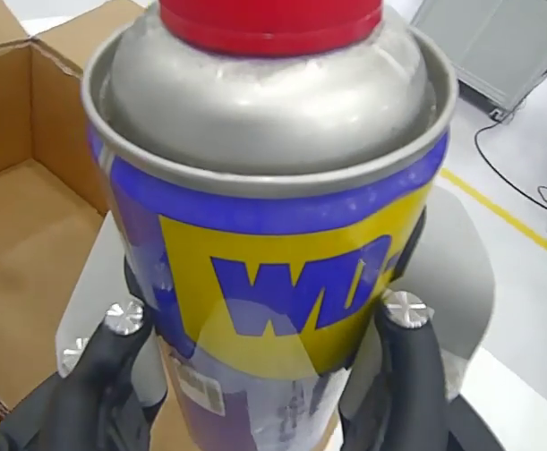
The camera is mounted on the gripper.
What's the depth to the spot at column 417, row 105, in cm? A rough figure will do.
7

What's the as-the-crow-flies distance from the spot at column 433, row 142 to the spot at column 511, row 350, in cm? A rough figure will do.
181

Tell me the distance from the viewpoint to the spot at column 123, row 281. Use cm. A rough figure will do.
10

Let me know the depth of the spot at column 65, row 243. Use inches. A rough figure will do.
17

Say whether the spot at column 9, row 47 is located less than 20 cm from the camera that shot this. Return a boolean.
False

